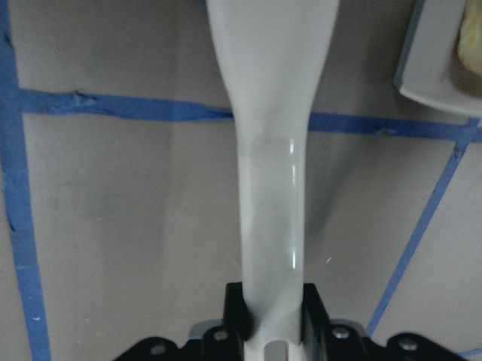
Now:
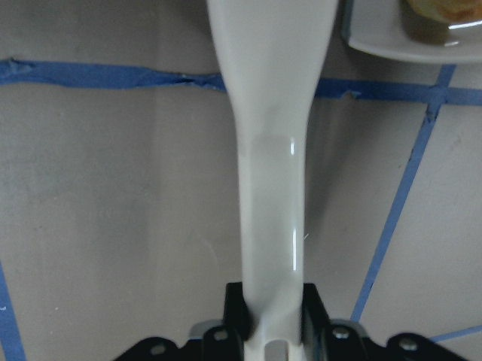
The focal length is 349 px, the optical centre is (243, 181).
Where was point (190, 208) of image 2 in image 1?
[223, 231]
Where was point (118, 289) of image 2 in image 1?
[148, 304]
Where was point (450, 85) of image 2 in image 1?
[479, 125]
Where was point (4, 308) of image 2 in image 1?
[38, 319]
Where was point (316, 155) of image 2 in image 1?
[347, 186]
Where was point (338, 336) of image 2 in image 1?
on the gripper
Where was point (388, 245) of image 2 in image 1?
[404, 270]
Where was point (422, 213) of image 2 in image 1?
[440, 241]
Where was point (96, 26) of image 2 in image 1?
[157, 64]
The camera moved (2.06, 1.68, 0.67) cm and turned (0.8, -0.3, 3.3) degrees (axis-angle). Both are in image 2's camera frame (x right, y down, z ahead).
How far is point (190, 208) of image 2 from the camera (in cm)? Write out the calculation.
Match in image 1: (223, 231)
Lens distortion: small
Without the rotation = (223, 231) rotated by (-0.8, 0.3, -3.3) degrees = (228, 237)
Disparity in x = 228 - 190 = 38 px
Pixels from centre = 228 - 243 = -15 px
Depth = (focal length * move right - pixels from centre * move ahead) / disparity = (349 * 2.06 - (-15) * 0.67) / 38 = (718.94 - (-10.05)) / 38 = 728.99 / 38 = 19.2 cm
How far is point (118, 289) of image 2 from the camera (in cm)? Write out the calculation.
Match in image 1: (148, 304)
Lens distortion: small
Without the rotation = (148, 304) rotated by (-0.8, 0.3, -3.3) degrees = (157, 315)
Disparity in x = 157 - 118 = 39 px
Pixels from centre = 157 - 243 = -86 px
Depth = (focal length * move right - pixels from centre * move ahead) / disparity = (349 * 2.06 - (-86) * 0.67) / 39 = (718.94 - (-57.62)) / 39 = 776.56 / 39 = 19.9 cm
